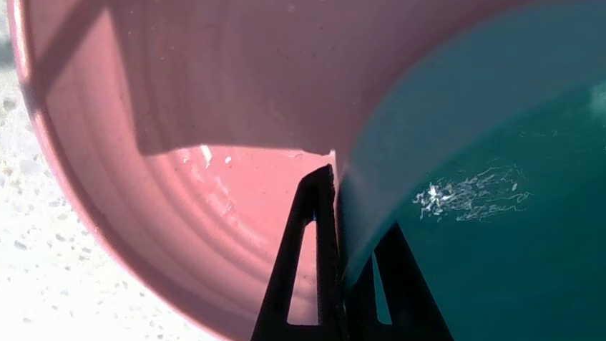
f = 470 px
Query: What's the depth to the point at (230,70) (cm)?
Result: 11.8 centimeters or so.
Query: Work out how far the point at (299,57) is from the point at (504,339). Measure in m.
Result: Around 0.117 meters.
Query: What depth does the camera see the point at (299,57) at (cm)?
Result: Approximately 11.9 centimeters.
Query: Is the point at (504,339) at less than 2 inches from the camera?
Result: no
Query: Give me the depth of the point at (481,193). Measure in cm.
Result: Its depth is about 14.7 centimeters.
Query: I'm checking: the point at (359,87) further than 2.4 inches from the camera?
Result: yes
